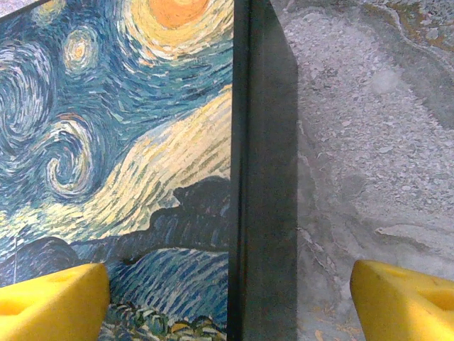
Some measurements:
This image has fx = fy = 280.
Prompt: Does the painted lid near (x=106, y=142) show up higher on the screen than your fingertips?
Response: yes

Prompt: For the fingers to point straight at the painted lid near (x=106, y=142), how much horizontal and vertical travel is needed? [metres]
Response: 0.046 m left / 0.038 m up

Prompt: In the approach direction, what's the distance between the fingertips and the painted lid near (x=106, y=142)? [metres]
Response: 0.028 m

